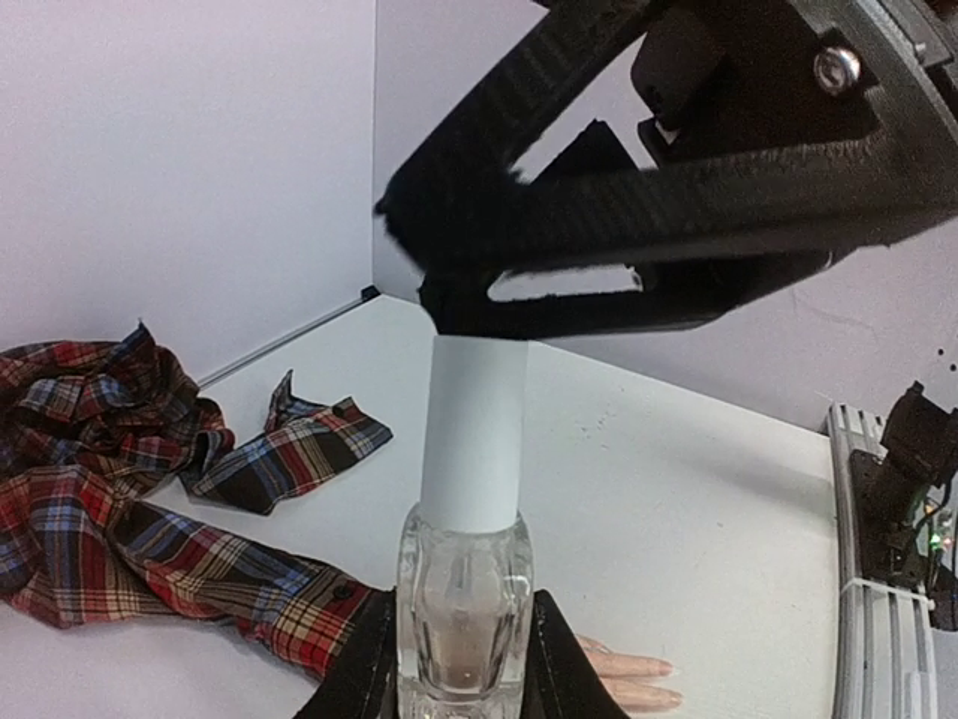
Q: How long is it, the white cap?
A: Roughly 31 mm
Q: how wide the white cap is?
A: Roughly 15 mm
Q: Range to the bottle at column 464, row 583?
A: Roughly 76 mm
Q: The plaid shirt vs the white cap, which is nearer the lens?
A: The white cap
